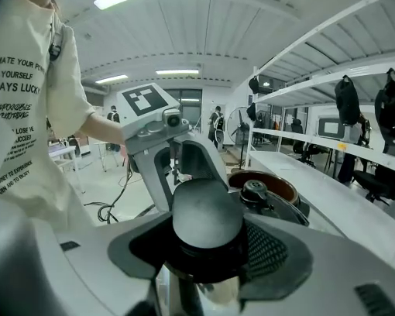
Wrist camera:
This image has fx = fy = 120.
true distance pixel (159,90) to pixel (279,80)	215 cm
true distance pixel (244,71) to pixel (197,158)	425 cm
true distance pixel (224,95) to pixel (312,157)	389 cm
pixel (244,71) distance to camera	306 cm
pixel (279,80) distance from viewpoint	139 cm
